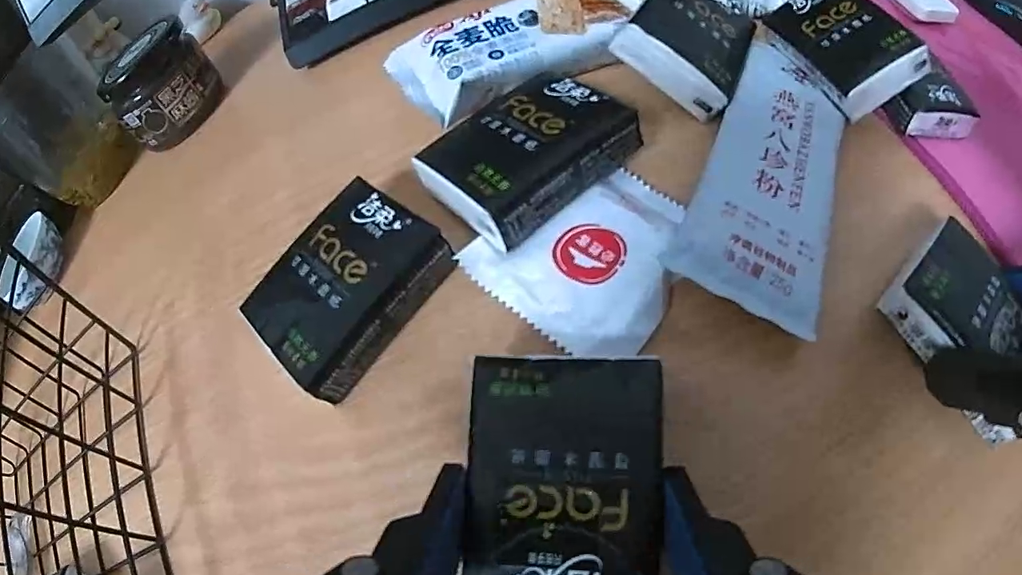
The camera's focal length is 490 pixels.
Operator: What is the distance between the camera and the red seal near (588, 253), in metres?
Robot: Seen from the camera, the red seal near (588, 253) lies at a depth of 0.143 m.
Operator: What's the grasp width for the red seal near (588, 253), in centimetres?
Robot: The true width of the red seal near (588, 253) is 2.1 cm.
